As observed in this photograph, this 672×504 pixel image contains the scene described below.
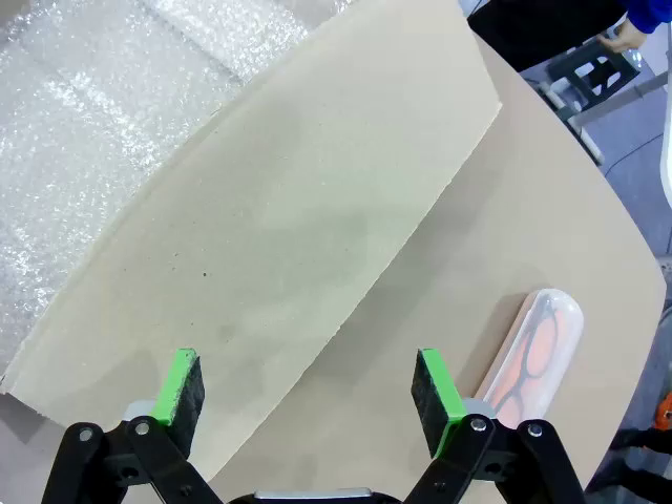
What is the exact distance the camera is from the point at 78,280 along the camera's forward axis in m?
0.13

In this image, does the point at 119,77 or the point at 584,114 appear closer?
the point at 119,77

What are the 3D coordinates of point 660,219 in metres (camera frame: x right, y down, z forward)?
(1.928, -0.237, 1.656)

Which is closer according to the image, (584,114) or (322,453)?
(322,453)

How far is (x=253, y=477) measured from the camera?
0.22 meters

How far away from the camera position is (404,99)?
0.655ft

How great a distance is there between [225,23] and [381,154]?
0.536 feet

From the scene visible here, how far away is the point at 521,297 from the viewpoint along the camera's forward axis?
291 millimetres

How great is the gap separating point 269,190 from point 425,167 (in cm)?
10.6

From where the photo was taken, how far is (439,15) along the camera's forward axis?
7.88 inches

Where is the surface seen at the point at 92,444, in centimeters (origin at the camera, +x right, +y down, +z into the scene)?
(-6.5, 4.9, 7.8)

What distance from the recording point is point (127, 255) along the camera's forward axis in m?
0.14

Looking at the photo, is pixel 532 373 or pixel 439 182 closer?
pixel 439 182

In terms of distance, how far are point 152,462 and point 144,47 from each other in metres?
0.27

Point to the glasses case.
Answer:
(538, 354)

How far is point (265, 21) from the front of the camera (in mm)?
241

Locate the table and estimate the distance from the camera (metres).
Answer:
[568,210], 0.317 metres

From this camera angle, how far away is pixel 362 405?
0.812 ft

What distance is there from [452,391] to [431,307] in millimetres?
157
